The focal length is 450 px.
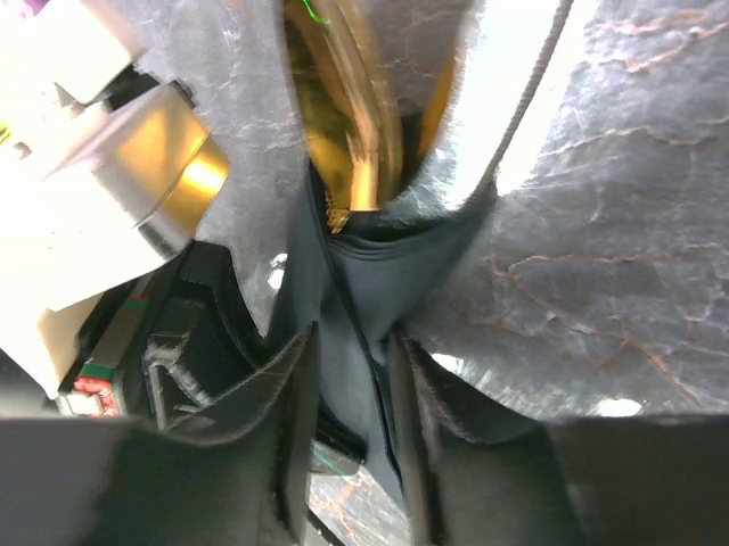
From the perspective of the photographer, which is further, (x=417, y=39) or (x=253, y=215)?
(x=253, y=215)

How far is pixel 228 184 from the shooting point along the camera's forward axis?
0.183 m

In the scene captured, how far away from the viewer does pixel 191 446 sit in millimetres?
43

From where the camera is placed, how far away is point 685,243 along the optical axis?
0.082 m

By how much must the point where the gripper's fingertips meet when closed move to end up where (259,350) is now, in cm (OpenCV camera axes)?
(-3.8, 0.9, 2.3)

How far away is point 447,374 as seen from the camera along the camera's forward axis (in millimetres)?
100

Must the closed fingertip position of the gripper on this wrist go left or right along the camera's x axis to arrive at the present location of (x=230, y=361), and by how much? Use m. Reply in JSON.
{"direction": "left", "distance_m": 0.044}

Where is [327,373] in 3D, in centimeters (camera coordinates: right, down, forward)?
(-1.4, 4.1, 18.1)

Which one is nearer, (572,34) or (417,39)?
(572,34)

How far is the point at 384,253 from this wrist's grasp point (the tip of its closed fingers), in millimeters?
35

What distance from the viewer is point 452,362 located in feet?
0.460

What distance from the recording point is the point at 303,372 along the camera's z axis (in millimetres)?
106

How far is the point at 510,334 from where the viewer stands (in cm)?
12.0

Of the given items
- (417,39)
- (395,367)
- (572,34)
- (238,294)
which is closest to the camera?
(572,34)

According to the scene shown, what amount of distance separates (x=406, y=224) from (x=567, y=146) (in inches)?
1.73

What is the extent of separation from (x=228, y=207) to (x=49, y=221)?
4.14 inches

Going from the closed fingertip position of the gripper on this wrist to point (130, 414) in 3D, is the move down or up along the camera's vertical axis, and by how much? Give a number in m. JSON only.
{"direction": "down", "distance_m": 0.018}

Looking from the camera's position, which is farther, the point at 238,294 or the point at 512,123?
the point at 238,294

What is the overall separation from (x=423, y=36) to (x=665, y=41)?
0.154ft

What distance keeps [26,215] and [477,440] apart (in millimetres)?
94

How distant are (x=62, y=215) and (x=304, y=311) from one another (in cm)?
9.3

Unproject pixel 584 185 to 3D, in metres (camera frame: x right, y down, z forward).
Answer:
(0.045, -0.018, 0.090)

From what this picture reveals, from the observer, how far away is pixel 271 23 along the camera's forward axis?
126mm

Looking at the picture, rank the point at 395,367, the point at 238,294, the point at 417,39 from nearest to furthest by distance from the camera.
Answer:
the point at 417,39 < the point at 395,367 < the point at 238,294

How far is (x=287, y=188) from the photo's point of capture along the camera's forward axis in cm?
15.6

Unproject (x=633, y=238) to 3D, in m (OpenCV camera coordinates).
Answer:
(0.054, -0.007, 0.088)
